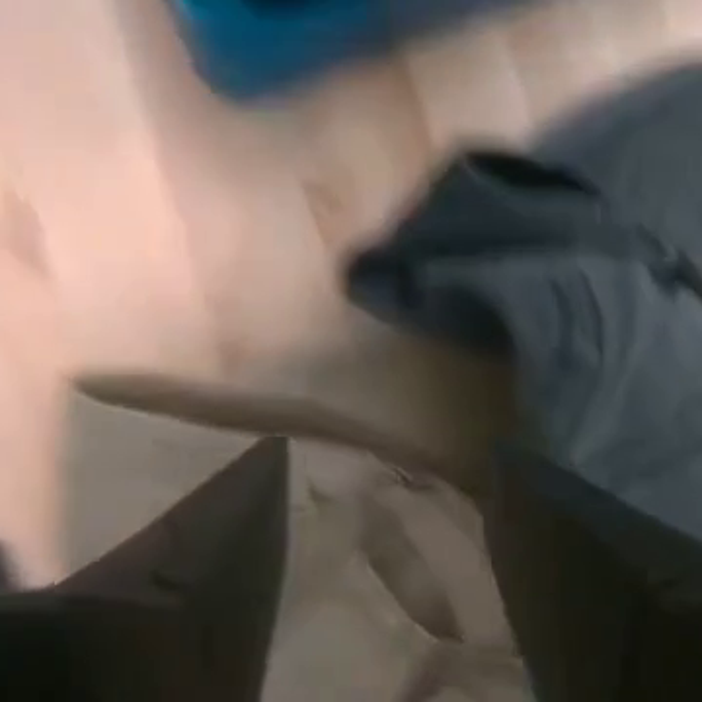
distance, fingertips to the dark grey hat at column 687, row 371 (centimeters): 14
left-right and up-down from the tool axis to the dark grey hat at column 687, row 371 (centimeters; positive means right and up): (11, -2)
